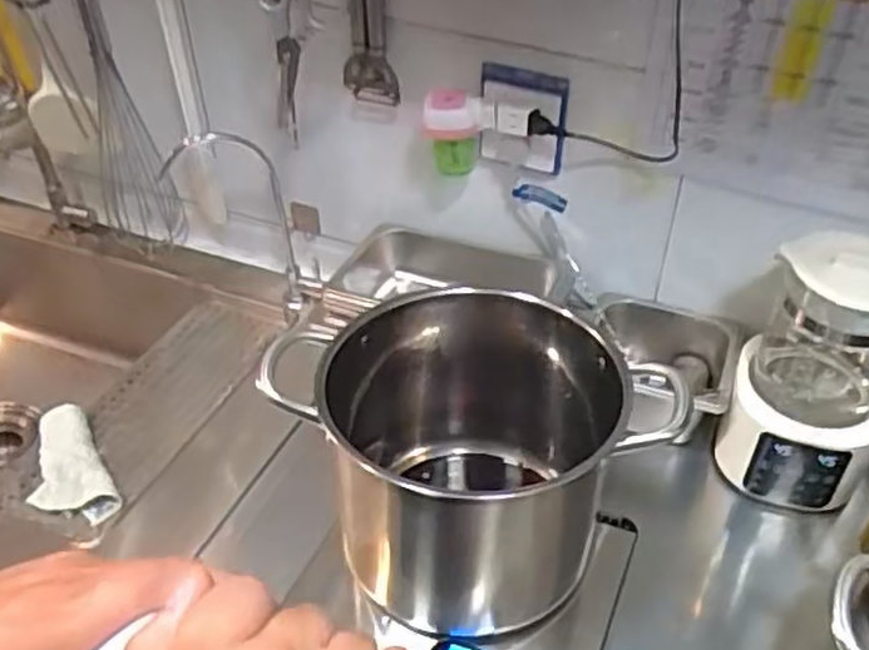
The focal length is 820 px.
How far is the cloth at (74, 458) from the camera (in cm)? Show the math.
Edge pixels: (71, 404), (71, 515)
Actual span ≈ 11.2 cm
Span in pixels = 515 - 404 = 111 px
Distance from the camera = focal length × actual span / span in pixels = 820 × 11.2 / 111 = 82.7 cm
